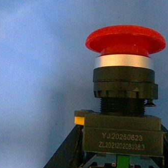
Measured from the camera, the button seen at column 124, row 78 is eight centimetres away.
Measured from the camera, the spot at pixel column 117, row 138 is eight centimetres away.
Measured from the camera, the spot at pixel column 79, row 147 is eight centimetres away.
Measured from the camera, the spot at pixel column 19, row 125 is twelve centimetres away.
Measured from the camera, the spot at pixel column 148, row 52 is nine centimetres away.
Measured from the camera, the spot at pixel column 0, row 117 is thirteen centimetres away.
